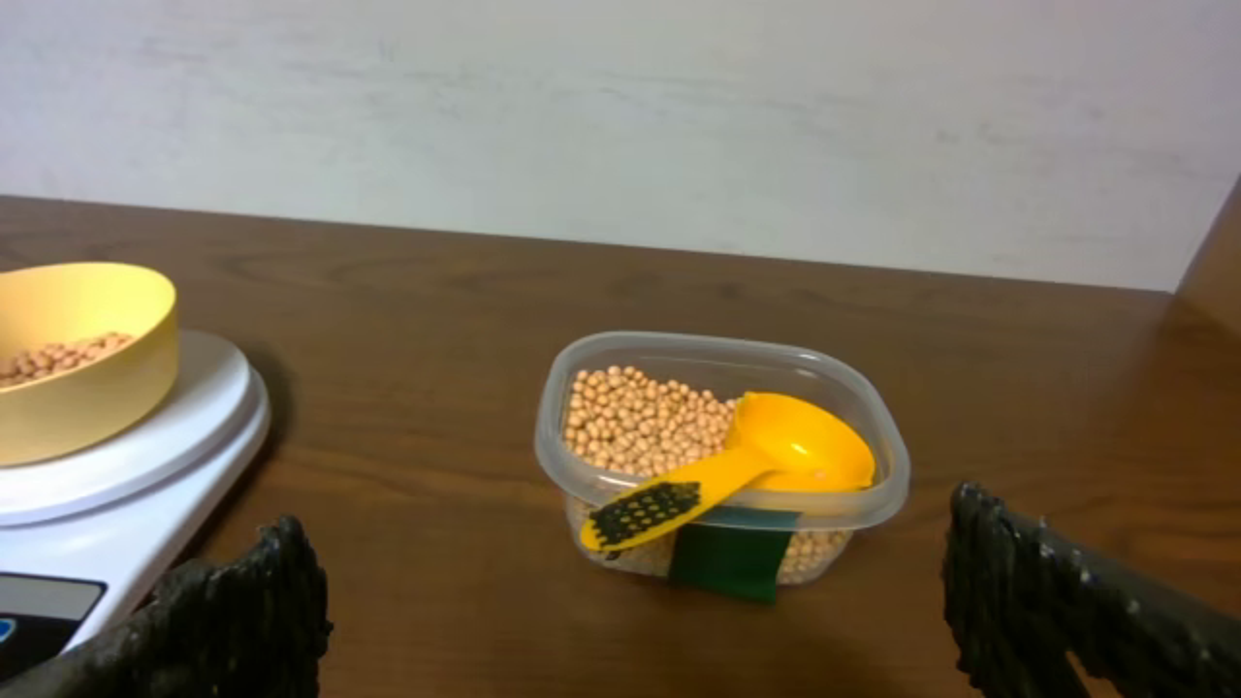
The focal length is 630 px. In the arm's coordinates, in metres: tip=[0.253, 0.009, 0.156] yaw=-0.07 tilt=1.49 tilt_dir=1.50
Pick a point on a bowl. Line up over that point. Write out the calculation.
Bowl: pixel (66, 301)
Spot straight below the gripper: below the picture
Gap right in the picture ≈ -0.279 m
Gap up in the picture ≈ 0.222 m
Picture right, in the arm's axes = (cos(yaw), sin(yaw)) = (cos(-0.07), sin(-0.07)) = (0.998, -0.070)
Picture up, in the arm's axes = (-sin(yaw), cos(yaw)) = (0.070, 0.998)
Move = gap right × picture right + gap up × picture up = -0.279 × (0.998, -0.070) + 0.222 × (0.070, 0.998) = (-0.263, 0.241) m
Target = tip + move = (0.253, 0.009) + (-0.263, 0.241) = (-0.010, 0.250) m
Length of the move = √((-0.263)² + 0.241²) = 0.357 m
Lined up already (within 0.02 m)? 0.357 ≥ 0.02, so no
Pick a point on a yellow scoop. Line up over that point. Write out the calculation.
Yellow scoop: pixel (790, 444)
Spot straight below the gripper: below the picture
Gap right in the picture ≈ 0.092 m
Gap up in the picture ≈ 0.175 m
Picture right, in the arm's axes = (cos(yaw), sin(yaw)) = (cos(-0.07), sin(-0.07)) = (0.998, -0.070)
Picture up, in the arm's axes = (-sin(yaw), cos(yaw)) = (0.070, 0.998)
Move = gap right × picture right + gap up × picture up = 0.092 × (0.998, -0.070) + 0.175 × (0.070, 0.998) = (0.104, 0.168) m
Target = tip + move = (0.253, 0.009) + (0.104, 0.168) = (0.357, 0.177) m
Length of the move = √(0.104² + 0.168²) = 0.198 m
Lined up already (within 0.02 m)? 0.198 ≥ 0.02, so no
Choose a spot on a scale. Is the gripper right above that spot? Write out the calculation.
Scale: pixel (105, 507)
Spot straight below the gripper: below the picture
Gap right in the picture ≈ -0.212 m
Gap up in the picture ≈ 0.134 m
Picture right, in the arm's axes = (cos(yaw), sin(yaw)) = (cos(-0.07), sin(-0.07)) = (0.998, -0.070)
Picture up, in the arm's axes = (-sin(yaw), cos(yaw)) = (0.070, 0.998)
Move = gap right × picture right + gap up × picture up = -0.212 × (0.998, -0.070) + 0.134 × (0.070, 0.998) = (-0.202, 0.149) m
Target = tip + move = (0.253, 0.009) + (-0.202, 0.149) = (0.051, 0.158) m
Length of the move = √((-0.202)² + 0.149²) = 0.251 m
Lined up (within 0.02 m)? 0.251 ≥ 0.02, so no
